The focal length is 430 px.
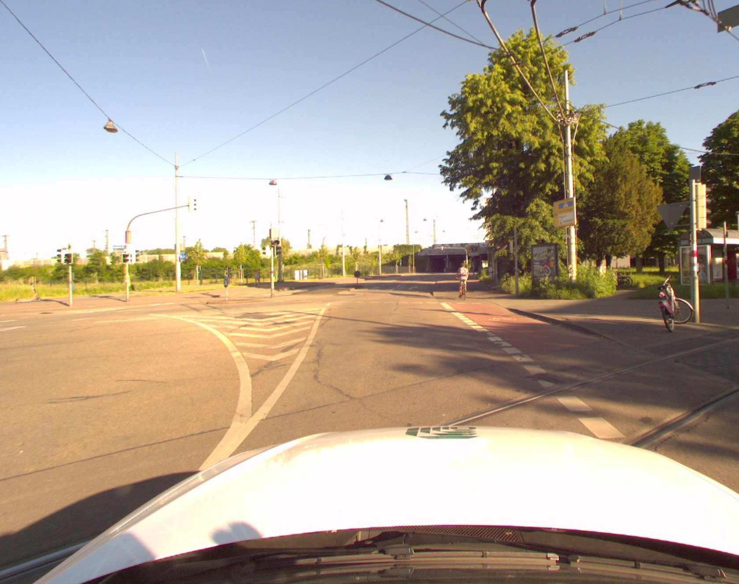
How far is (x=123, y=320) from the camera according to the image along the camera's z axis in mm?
14381

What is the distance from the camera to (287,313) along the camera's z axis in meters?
15.0

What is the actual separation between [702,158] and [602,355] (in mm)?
34009

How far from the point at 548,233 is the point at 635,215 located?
508 cm

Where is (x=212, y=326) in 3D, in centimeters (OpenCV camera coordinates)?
(-395, 85, 1203)

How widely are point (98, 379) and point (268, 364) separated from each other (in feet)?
7.41

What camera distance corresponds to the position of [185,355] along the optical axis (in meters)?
8.52

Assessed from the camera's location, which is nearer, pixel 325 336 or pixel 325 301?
pixel 325 336

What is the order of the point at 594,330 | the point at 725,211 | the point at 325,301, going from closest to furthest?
the point at 594,330, the point at 325,301, the point at 725,211

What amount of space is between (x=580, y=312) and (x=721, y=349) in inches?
231

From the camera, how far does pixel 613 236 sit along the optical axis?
23615 mm

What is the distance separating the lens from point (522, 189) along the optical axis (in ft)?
81.7

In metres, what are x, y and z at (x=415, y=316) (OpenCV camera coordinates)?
(1.53, 0.76, 13.51)

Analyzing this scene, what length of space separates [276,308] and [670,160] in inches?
1283

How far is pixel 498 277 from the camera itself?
3142cm

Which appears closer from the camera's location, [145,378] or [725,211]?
[145,378]

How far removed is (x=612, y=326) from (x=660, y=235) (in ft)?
104

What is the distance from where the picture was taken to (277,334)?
10493mm

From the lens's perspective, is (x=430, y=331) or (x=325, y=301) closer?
(x=430, y=331)

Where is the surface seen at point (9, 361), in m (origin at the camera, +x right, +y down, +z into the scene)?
(-5.95, 1.12, 8.39)

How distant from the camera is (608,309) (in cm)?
1287

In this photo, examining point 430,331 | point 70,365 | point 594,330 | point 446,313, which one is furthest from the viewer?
point 446,313

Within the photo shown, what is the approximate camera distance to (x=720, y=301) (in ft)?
43.4
